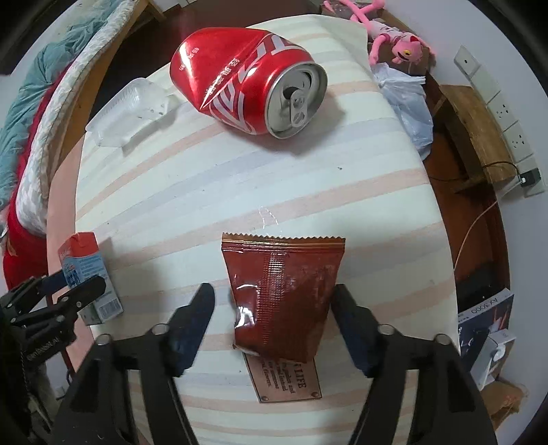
> Is the small brass plaque at x=288, y=380 less than 6 cm away from where the picture was taken? Write 1 for yes and 0 for no.
0
> What distance separates point x=245, y=114 from the camera?
~10.2 cm
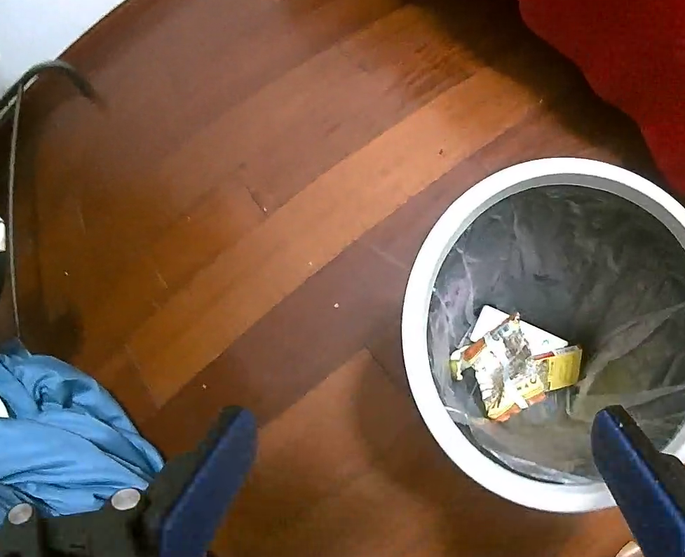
> Is the round white trash bin at x=559, y=169 less than 65 cm away from where the picture was taken? Write 1 for yes and 0 for no.
1
> What distance separates point x=514, y=213 from the camera?
~31.4 cm
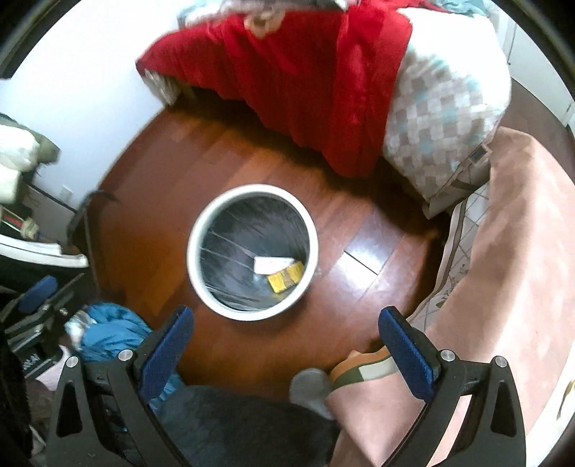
> Is the checkered pillow at x=442, y=119 less than 10 cm away from where the picture was taken? Write 1 for yes and 0 for no.
0
> What distance separates point x=152, y=126 from the camera?
~109.1 cm
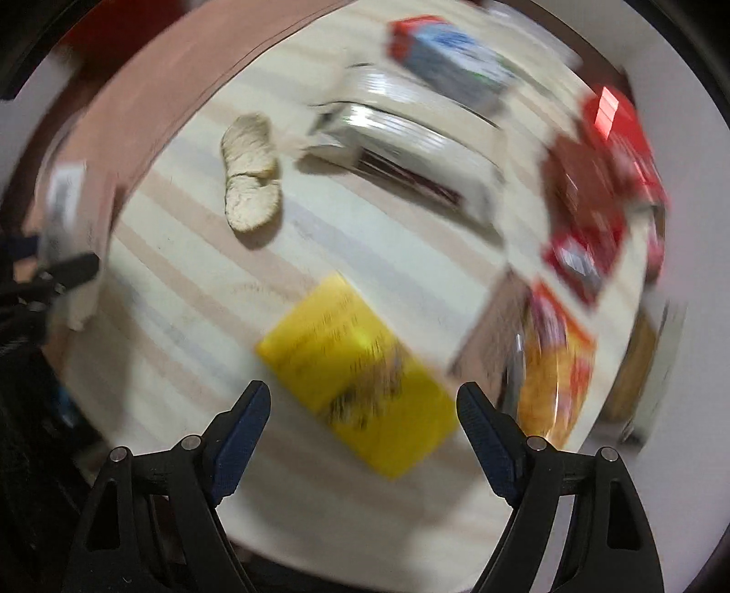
> Is point x=448, y=295 less than 48 cm away from where the picture was taken? Write 1 for yes and 0 for no.
1
> What distance separates point x=189, y=222 from the camera?
~17.8 cm
